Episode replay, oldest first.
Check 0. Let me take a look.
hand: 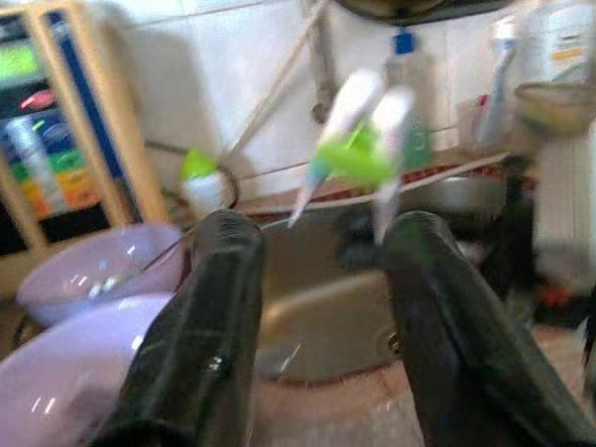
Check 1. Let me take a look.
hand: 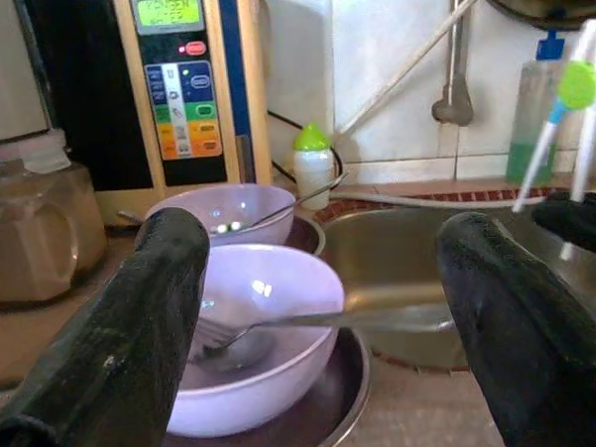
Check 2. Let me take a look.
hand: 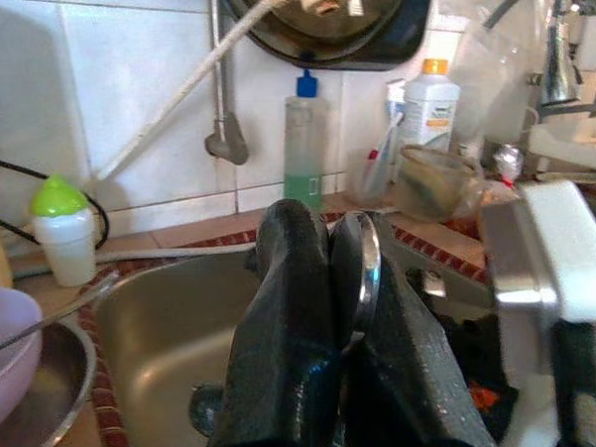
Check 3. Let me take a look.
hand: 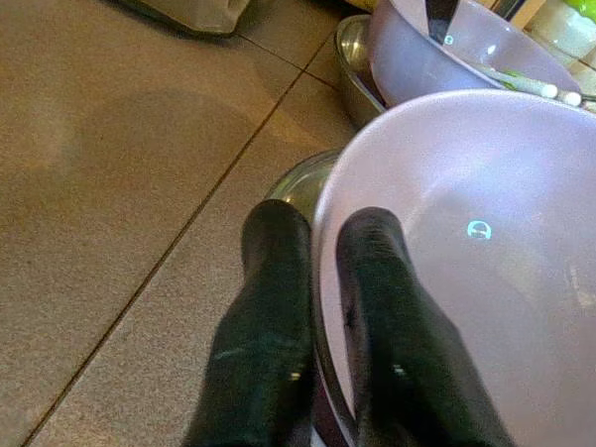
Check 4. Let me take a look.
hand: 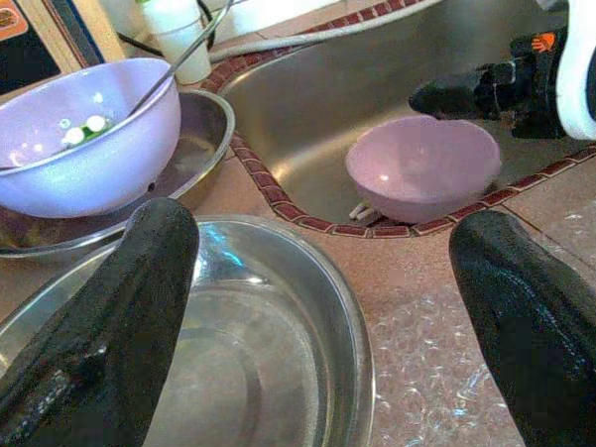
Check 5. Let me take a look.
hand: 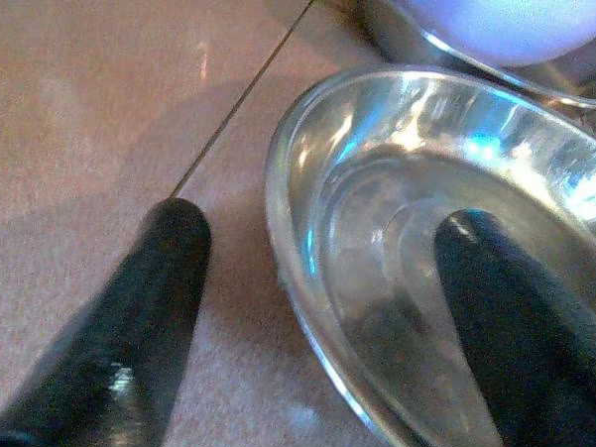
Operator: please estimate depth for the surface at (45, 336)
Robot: The surface at (45, 336) appears at a camera distance of 9.2 centimetres.
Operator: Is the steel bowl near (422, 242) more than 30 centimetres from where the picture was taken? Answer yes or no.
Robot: No
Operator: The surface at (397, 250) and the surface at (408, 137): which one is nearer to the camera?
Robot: Of the surface at (397, 250) and the surface at (408, 137), nearest the camera position is the surface at (397, 250).
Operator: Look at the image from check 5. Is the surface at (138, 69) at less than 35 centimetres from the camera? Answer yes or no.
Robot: Yes
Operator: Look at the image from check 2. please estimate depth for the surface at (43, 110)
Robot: The surface at (43, 110) has a depth from the camera of 43.9 centimetres.
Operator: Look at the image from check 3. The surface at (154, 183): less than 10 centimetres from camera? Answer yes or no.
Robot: No
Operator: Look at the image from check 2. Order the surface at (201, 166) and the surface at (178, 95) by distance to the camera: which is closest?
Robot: Of the surface at (201, 166) and the surface at (178, 95), the camera is closer to the surface at (178, 95).
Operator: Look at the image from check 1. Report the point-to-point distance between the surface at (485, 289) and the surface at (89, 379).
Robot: As the crow flies, the surface at (485, 289) to the surface at (89, 379) is 7.2 centimetres.
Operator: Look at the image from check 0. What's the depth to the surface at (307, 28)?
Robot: The camera is separated from the surface at (307, 28) by 51.2 centimetres.
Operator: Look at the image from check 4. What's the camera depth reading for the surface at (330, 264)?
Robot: The distance from the camera to the surface at (330, 264) is 15.6 centimetres.
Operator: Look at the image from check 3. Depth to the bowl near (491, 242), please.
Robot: Seen from the camera, the bowl near (491, 242) lies at a depth of 15.6 centimetres.
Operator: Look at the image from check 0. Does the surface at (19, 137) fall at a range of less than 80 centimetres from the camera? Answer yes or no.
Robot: Yes
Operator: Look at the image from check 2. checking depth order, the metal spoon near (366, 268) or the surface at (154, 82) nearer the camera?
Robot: Between the metal spoon near (366, 268) and the surface at (154, 82), the one that comes first in depth is the metal spoon near (366, 268).
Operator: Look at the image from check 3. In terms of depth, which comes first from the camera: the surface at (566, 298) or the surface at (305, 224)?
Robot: Weighing the surface at (566, 298) against the surface at (305, 224) for camera distance, the nearer is the surface at (305, 224).
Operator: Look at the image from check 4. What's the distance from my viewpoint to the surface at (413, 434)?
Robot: In camera coordinates, the surface at (413, 434) has a depth of 13.4 centimetres.
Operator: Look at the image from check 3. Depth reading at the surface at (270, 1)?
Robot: The camera is separated from the surface at (270, 1) by 25.8 centimetres.
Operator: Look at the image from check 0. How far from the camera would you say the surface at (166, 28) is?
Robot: Measured from the camera, the surface at (166, 28) is 53.7 centimetres away.
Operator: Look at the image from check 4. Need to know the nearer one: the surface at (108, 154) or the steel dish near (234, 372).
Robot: Looking at the surface at (108, 154) and the steel dish near (234, 372), what sits nearer the lens is the steel dish near (234, 372).
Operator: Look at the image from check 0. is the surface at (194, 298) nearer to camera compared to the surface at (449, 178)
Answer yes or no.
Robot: Yes
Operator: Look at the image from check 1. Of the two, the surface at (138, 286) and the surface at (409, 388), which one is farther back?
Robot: Between the surface at (409, 388) and the surface at (138, 286), the one that lies farther from the camera is the surface at (409, 388).
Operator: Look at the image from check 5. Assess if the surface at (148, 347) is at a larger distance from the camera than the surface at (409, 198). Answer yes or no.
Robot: No
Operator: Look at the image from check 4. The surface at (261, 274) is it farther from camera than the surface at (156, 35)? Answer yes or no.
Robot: No
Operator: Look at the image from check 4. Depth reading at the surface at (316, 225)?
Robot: The surface at (316, 225) appears at a camera distance of 22.2 centimetres.
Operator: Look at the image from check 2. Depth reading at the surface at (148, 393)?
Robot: Along the camera's viewing axis, the surface at (148, 393) is 46.1 centimetres out.
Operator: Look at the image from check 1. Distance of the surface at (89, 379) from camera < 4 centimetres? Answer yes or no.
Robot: No
